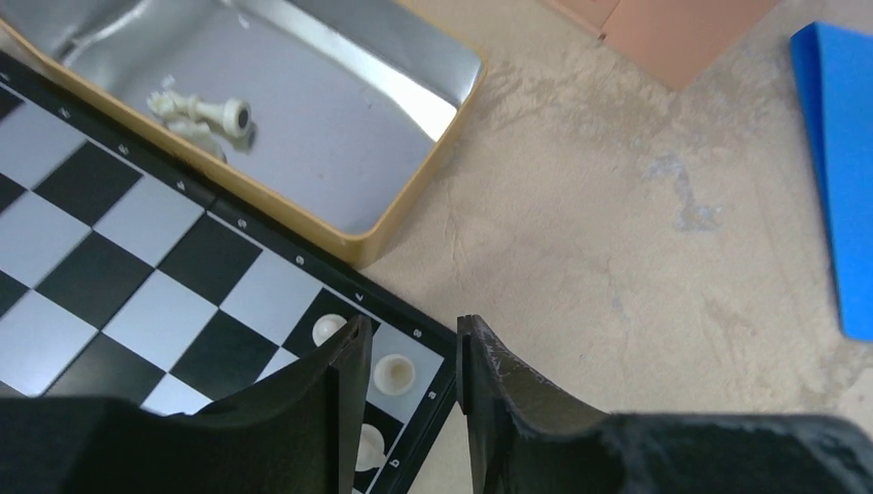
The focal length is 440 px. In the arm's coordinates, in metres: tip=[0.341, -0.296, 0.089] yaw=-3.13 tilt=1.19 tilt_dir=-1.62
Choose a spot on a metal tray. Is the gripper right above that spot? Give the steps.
Metal tray: at (355, 79)
Where the gripper would land: (405, 348)
Error right in the picture ~ -0.033 m
Error up in the picture ~ 0.149 m
Picture right, in the arm's axes = (cos(yaw), sin(yaw)) = (cos(-3.13), sin(-3.13)) = (-1.000, -0.012)
Picture up, in the arm's axes = (-sin(yaw), cos(yaw)) = (0.012, -1.000)
Move = error right * picture right + error up * picture up = -0.033 * (-1.000, -0.012) + 0.149 * (0.012, -1.000) = (0.035, -0.149) m
New position = tip + move = (0.341, -0.296) + (0.035, -0.149) = (0.376, -0.445) m
Distance to move = sqrt(0.035**2 + (-0.149)**2) = 0.153 m
Lined up (within 0.02 m)? 0.153 >= 0.02, so no
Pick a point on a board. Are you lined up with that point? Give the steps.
Board: at (168, 293)
Where the gripper would land: (405, 348)
Error right in the picture ~ -0.102 m
Error up in the picture ~ 0.019 m
Picture right, in the arm's axes = (cos(yaw), sin(yaw)) = (cos(-3.13), sin(-3.13)) = (-1.000, -0.012)
Picture up, in the arm's axes = (-sin(yaw), cos(yaw)) = (0.012, -1.000)
Move = error right * picture right + error up * picture up = -0.102 * (-1.000, -0.012) + 0.019 * (0.012, -1.000) = (0.102, -0.018) m
New position = tip + move = (0.341, -0.296) + (0.102, -0.018) = (0.443, -0.314) m
Distance to move = sqrt(0.102**2 + (-0.018)**2) = 0.104 m
Lined up (within 0.02 m)? 0.104 >= 0.02, so no
